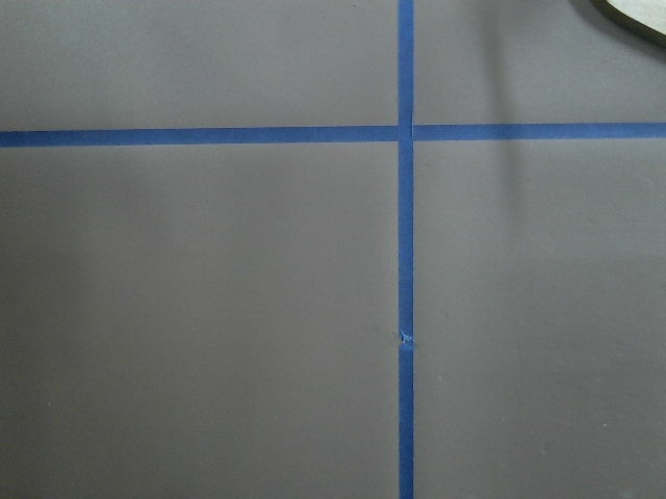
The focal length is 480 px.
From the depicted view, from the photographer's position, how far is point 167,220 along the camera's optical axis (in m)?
0.308

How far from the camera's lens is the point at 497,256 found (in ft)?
1.023

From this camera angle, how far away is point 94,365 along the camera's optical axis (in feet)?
1.031

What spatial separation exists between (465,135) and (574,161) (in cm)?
7.2

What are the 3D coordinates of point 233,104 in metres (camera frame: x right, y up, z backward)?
(-0.062, 0.092, -0.302)

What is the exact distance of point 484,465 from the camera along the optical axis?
1.058ft

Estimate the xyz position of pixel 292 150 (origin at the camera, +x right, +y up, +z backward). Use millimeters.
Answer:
(-26, 64, -305)

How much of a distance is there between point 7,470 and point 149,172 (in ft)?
0.723

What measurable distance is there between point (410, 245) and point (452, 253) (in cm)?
2.7

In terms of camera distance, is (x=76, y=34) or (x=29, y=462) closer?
(x=76, y=34)

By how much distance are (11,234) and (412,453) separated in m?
0.296

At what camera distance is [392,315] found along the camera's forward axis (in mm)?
314

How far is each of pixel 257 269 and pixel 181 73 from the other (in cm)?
13.1

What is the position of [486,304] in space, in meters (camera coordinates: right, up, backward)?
(0.099, -0.034, -0.314)

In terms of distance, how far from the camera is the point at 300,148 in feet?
1.000

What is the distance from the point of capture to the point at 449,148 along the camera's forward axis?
1.004ft

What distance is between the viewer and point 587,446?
1.058 feet

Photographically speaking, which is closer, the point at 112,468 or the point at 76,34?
the point at 76,34

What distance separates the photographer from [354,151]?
0.305m

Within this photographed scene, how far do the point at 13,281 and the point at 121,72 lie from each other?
15.0 centimetres
